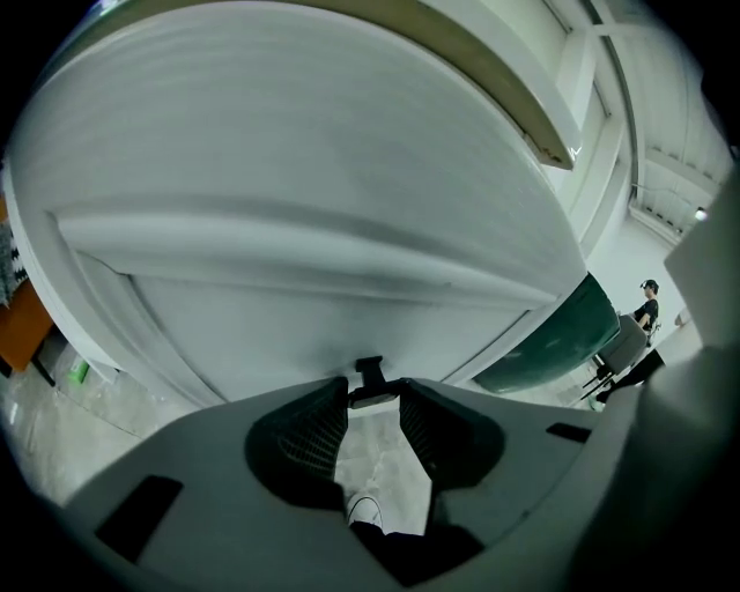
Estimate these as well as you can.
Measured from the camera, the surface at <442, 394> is 7 cm away.
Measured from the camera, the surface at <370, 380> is 10 cm away.
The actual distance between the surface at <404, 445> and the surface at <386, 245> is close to 63 cm.
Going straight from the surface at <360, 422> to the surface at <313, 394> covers 49 cm.
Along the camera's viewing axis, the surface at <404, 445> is 44 cm out.
